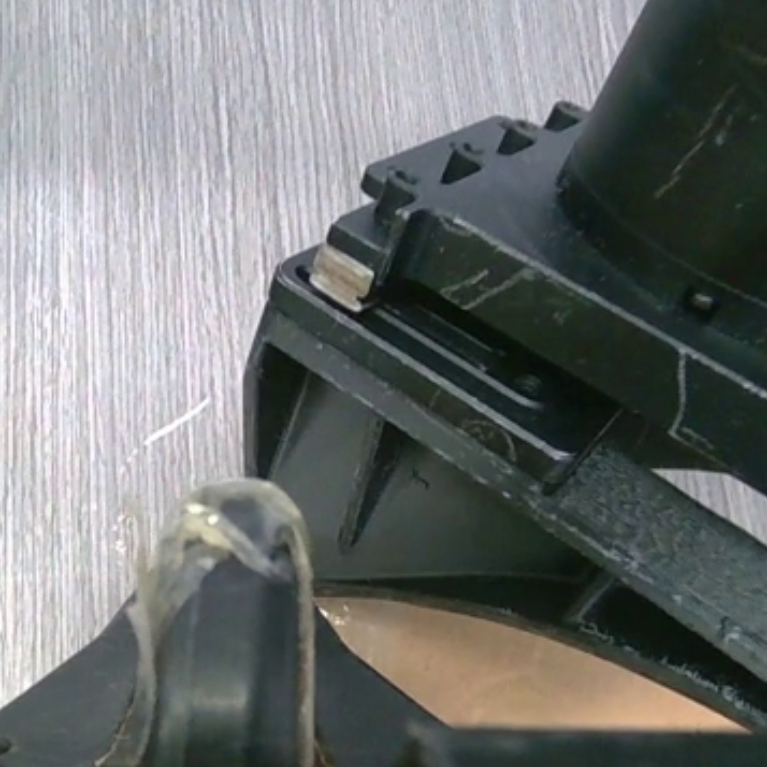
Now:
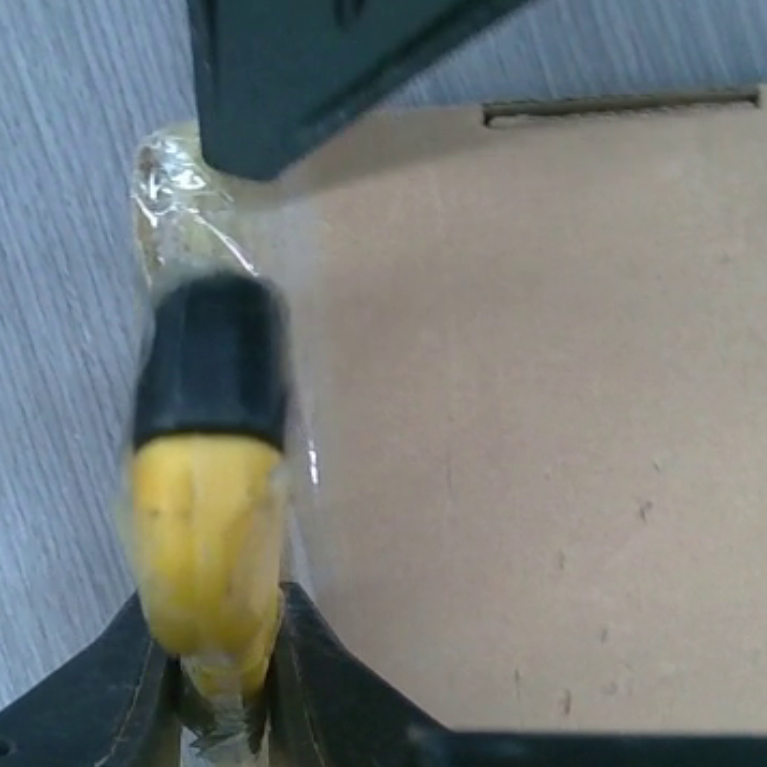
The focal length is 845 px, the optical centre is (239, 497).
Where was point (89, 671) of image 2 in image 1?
on the gripper
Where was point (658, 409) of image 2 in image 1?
out of view
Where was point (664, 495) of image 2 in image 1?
out of view
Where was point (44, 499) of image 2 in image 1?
out of view
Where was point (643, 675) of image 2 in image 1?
out of view
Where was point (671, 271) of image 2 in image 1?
out of view
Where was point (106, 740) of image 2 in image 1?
on the gripper
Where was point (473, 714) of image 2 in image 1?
out of view
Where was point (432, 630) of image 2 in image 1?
out of view
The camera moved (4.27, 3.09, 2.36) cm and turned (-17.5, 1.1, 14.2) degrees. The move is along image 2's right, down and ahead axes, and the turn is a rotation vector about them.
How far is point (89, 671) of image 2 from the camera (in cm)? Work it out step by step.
In image 1: it moves with the camera, so can't triangulate
Estimated depth ≈ 9.9 cm
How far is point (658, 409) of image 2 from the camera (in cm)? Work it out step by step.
In image 1: out of view, so can't triangulate
Estimated depth ≈ 17.2 cm
